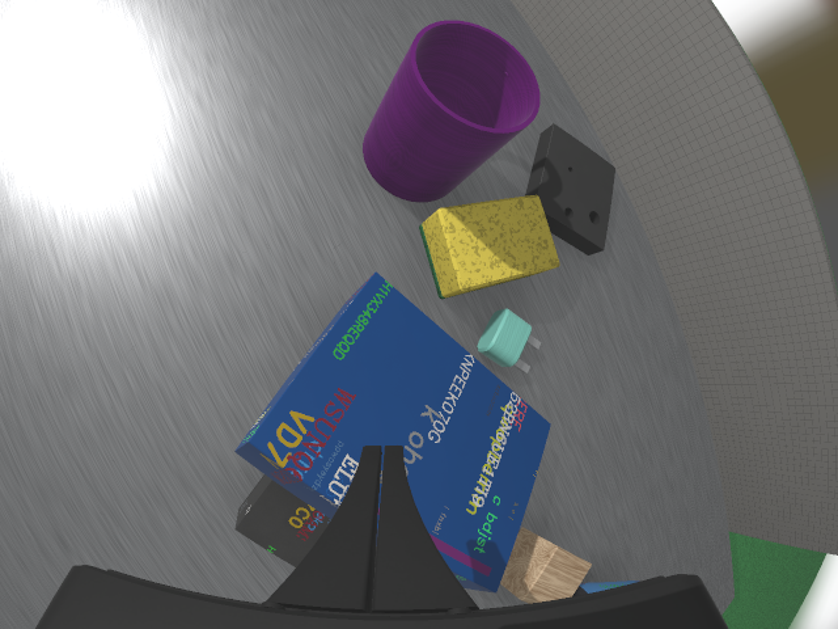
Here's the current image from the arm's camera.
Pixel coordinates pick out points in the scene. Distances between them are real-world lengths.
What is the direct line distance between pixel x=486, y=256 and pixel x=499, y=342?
Approximately 6.4 cm

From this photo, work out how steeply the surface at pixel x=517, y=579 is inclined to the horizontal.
Approximately 90°

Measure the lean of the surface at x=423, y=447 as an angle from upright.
Approximately 67°

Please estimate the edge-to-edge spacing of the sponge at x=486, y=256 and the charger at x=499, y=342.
Approximately 2.0 cm

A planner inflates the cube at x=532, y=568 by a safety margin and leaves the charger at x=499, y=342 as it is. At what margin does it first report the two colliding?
Approximately 13.5 cm

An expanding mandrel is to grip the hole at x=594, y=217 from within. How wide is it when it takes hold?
Approximately 1.4 cm

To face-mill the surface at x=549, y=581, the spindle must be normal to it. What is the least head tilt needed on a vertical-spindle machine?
Approximately 0°

